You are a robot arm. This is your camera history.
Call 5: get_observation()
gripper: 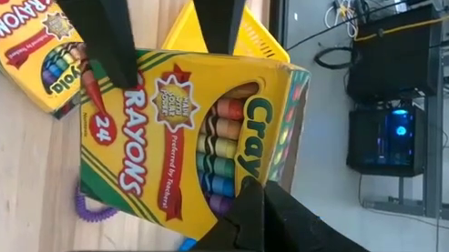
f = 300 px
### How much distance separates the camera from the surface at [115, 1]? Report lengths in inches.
4.0 inches

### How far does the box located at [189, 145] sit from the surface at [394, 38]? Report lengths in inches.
91.5 inches

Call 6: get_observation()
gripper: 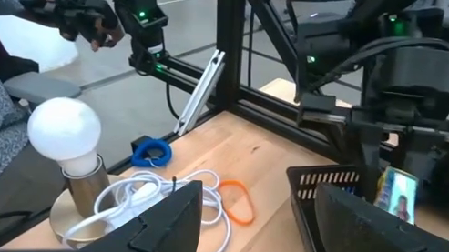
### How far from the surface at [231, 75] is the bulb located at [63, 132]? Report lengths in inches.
11.7 inches

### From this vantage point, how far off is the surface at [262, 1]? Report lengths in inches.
16.0 inches

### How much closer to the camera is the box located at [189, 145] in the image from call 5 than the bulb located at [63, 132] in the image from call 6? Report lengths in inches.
5.8 inches

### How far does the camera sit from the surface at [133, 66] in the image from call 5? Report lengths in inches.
4.5 inches

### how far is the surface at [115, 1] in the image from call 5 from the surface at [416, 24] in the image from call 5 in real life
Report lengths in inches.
92.0 inches

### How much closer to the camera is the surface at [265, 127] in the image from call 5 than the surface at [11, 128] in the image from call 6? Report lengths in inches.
24.4 inches

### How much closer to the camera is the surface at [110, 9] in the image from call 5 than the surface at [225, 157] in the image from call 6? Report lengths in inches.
13.2 inches

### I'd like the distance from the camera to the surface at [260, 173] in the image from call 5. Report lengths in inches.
3.9 inches

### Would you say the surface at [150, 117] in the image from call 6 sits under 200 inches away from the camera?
Yes

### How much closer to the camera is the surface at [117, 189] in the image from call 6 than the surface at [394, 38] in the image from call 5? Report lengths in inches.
66.8 inches

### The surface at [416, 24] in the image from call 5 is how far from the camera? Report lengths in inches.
76.0 inches

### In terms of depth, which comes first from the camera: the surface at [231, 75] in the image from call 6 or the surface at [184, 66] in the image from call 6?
The surface at [231, 75] in the image from call 6

